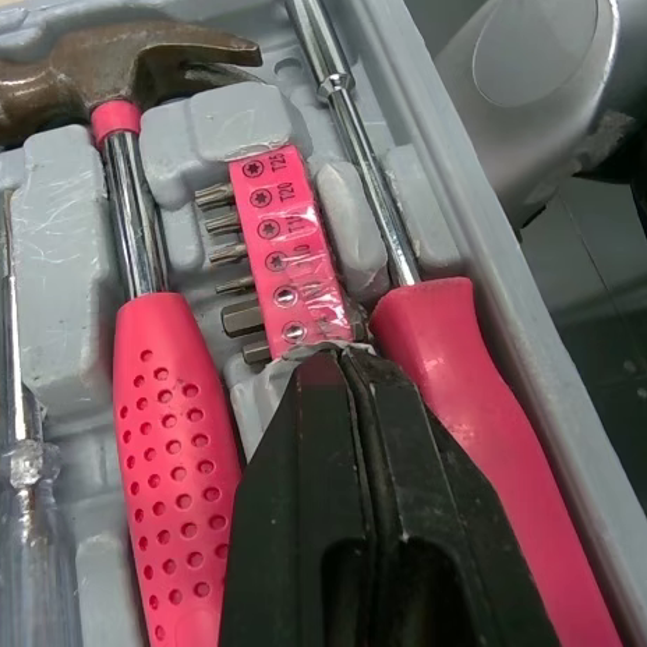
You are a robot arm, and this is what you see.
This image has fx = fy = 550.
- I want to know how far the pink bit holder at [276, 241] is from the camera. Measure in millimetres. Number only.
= 101
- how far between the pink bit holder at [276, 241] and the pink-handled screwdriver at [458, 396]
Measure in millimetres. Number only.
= 42
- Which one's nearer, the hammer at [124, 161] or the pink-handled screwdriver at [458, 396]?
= pink-handled screwdriver
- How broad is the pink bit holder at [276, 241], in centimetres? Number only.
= 1.5
